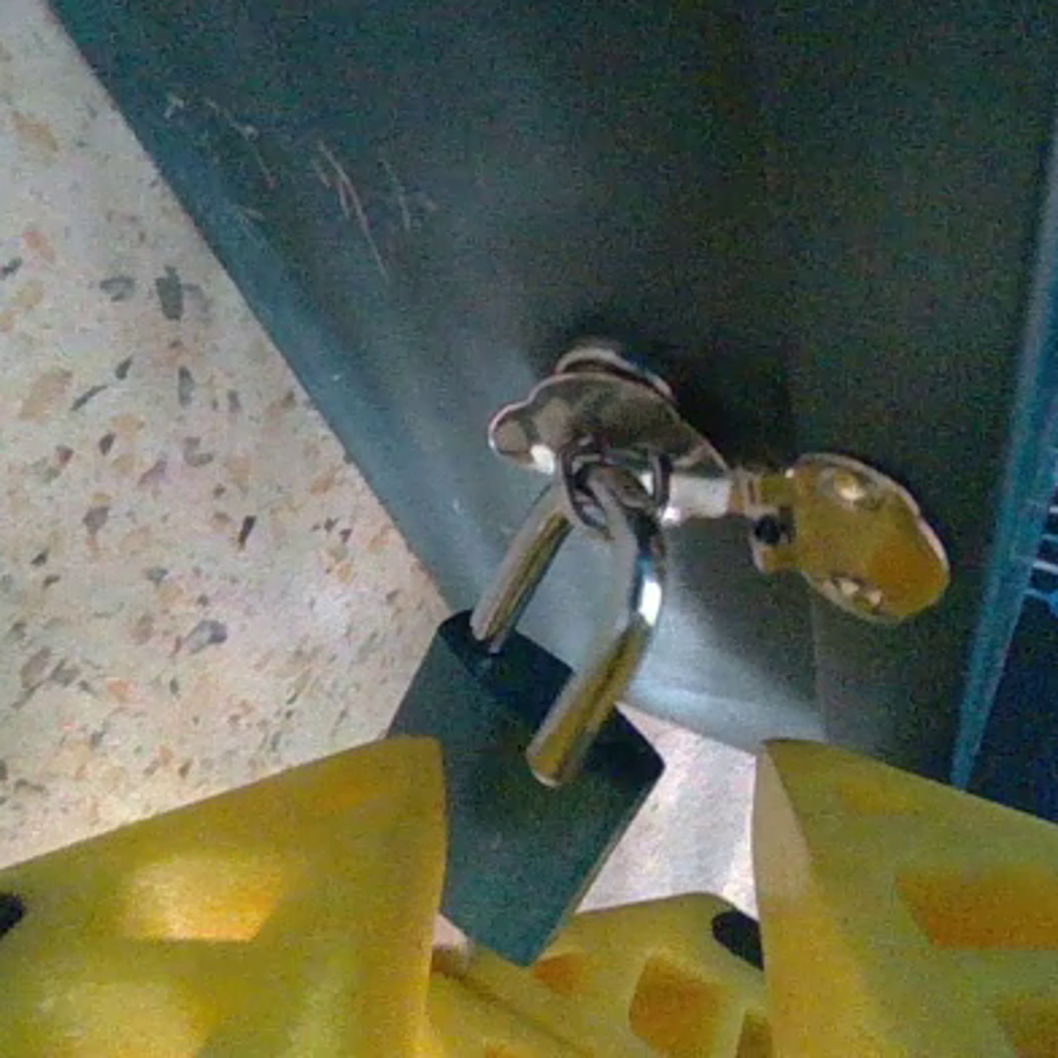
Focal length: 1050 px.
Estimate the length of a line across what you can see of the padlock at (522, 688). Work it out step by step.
Physical span: about 2.5 cm
Endpoints: (439, 635), (656, 776)
Span in pixels = sqrt((656 - 439)^2 + (776 - 635)^2) = 259 px
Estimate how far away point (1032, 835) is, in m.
0.07
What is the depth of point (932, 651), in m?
0.09
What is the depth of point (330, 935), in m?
0.06
